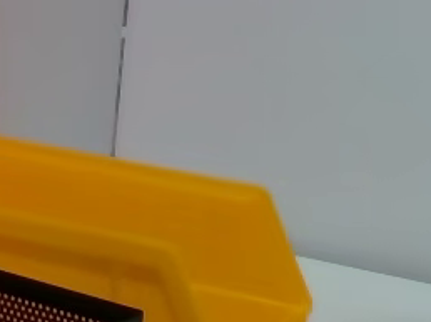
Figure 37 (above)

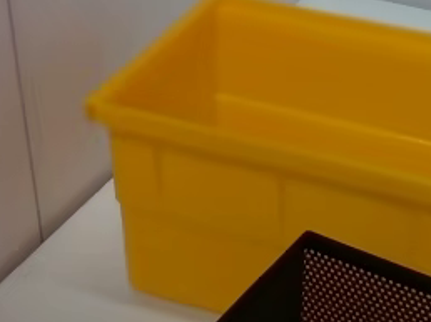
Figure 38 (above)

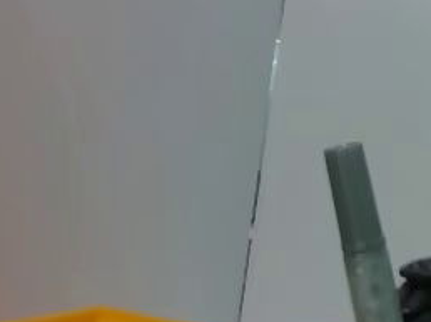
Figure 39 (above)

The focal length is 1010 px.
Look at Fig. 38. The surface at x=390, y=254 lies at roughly 44.6 centimetres from the camera.
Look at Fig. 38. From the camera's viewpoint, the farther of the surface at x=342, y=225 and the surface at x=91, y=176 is the surface at x=91, y=176.
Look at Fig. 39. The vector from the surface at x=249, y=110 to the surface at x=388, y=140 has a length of 12.2 centimetres.
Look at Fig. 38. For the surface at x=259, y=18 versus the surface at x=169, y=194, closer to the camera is the surface at x=169, y=194.
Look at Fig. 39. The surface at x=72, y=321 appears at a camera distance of 59.0 centimetres.
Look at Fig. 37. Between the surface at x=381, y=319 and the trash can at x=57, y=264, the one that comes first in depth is the trash can at x=57, y=264.
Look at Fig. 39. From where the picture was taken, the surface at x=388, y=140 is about 85.7 centimetres away.
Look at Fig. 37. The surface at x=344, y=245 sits 85.2 centimetres from the camera.
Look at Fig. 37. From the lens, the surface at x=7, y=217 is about 44.1 centimetres away.
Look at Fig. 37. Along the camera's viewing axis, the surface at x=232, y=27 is 85.2 centimetres out.
